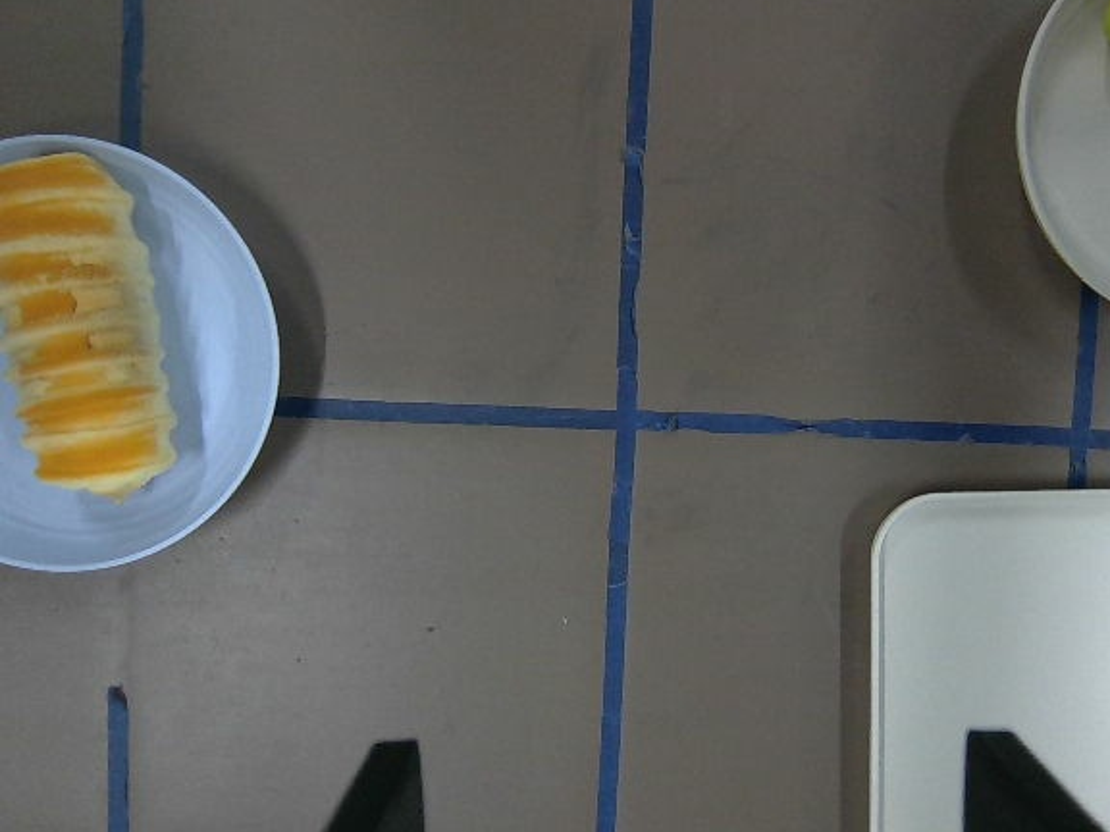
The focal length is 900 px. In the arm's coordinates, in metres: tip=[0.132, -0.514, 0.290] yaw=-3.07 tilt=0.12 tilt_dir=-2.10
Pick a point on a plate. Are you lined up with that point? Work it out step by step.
Plate: at (220, 334)
Spot straight below the gripper: (609, 546)
Gap right in the image ~ -0.187 m
Gap up in the image ~ 0.112 m
Image right, in the arm's axes = (cos(yaw), sin(yaw)) = (cos(-3.07), sin(-3.07)) = (-0.997, -0.072)
Image up, in the arm's axes = (-sin(yaw), cos(yaw)) = (0.072, -0.997)
Move = gap right * image right + gap up * image up = -0.187 * (-0.997, -0.072) + 0.112 * (0.072, -0.997) = (0.195, -0.098) m
Goal = tip + move = (0.132, -0.514) + (0.195, -0.098) = (0.327, -0.612) m
Length of the move = sqrt(0.195**2 + (-0.098)**2) = 0.218 m
Lined up (within 0.02 m)? 0.218 >= 0.02, so no
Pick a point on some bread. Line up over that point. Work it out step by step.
Bread: at (79, 314)
Spot straight below the gripper: (609, 546)
Gap right in the image ~ -0.232 m
Gap up in the image ~ 0.116 m
Image right, in the arm's axes = (cos(yaw), sin(yaw)) = (cos(-3.07), sin(-3.07)) = (-0.997, -0.072)
Image up, in the arm's axes = (-sin(yaw), cos(yaw)) = (0.072, -0.997)
Move = gap right * image right + gap up * image up = -0.232 * (-0.997, -0.072) + 0.116 * (0.072, -0.997) = (0.240, -0.099) m
Goal = tip + move = (0.132, -0.514) + (0.240, -0.099) = (0.372, -0.613) m
Length of the move = sqrt(0.240**2 + (-0.099)**2) = 0.260 m
Lined up before moving (within 0.02 m)? 0.260 >= 0.02, so no
